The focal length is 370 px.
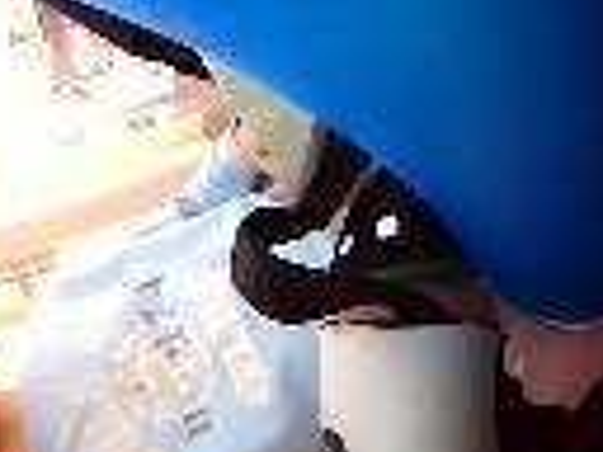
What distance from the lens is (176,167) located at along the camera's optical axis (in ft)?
4.39

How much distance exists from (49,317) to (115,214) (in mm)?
916

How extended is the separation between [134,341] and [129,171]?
3.270ft

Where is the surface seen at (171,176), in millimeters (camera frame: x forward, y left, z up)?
(1352, 472, 176)

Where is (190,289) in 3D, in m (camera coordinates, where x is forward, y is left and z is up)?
(0.434, 0.119, -0.076)

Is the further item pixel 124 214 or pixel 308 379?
pixel 124 214

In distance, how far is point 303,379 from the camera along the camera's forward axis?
35.7 centimetres

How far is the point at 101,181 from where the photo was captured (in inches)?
47.59

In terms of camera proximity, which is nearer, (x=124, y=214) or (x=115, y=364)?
(x=115, y=364)

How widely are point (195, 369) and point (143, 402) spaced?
0.07m

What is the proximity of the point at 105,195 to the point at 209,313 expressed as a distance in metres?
0.99

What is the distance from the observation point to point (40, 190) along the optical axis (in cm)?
110.4

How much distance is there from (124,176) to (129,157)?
0.336ft

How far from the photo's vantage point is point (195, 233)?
45.6 cm

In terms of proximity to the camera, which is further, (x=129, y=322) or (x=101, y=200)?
(x=101, y=200)

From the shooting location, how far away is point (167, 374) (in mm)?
419

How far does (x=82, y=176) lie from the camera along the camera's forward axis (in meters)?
1.20

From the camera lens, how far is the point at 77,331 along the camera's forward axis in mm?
452

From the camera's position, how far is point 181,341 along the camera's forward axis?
0.43 metres

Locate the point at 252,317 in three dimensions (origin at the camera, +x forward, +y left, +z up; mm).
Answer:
(396, 43, -92)

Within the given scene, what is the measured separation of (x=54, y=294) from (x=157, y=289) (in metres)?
0.18
